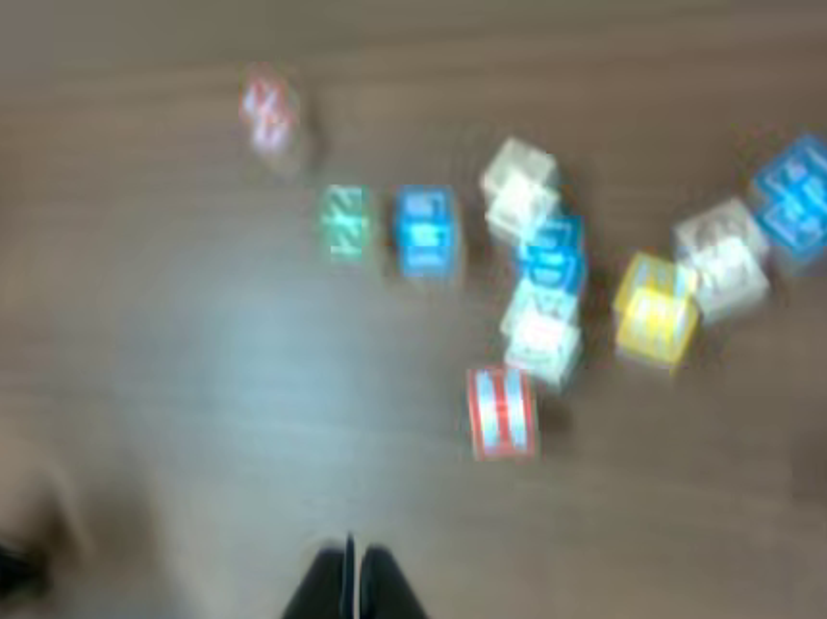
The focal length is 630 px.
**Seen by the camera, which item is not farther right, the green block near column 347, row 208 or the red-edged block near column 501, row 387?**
the green block

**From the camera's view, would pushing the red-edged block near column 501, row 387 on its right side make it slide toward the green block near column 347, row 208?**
yes

